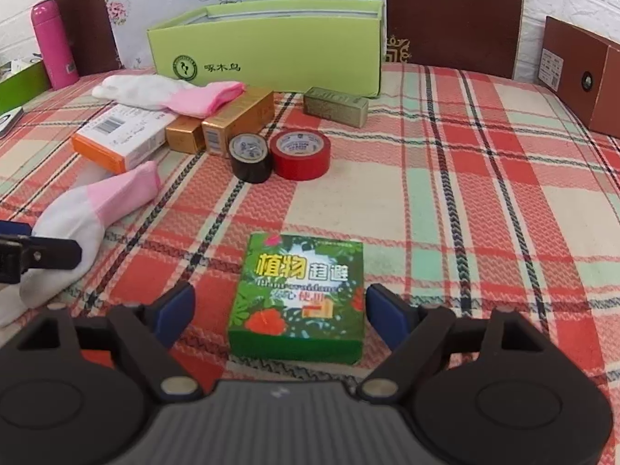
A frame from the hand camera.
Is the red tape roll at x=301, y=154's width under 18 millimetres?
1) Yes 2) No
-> 2
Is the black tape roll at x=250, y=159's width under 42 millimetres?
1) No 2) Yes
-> 2
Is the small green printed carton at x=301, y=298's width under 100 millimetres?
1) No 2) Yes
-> 2
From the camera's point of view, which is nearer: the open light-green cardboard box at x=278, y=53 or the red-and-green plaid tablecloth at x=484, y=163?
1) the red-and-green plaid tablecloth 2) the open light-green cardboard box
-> 1
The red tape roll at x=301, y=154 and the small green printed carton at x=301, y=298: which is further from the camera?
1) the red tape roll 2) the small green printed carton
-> 1
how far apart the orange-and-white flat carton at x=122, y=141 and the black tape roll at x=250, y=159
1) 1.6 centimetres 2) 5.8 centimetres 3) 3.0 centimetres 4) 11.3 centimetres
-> 4
